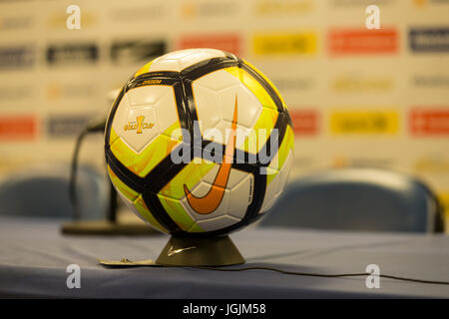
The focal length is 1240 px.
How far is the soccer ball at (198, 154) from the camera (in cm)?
130.3
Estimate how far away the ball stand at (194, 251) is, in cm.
133.7
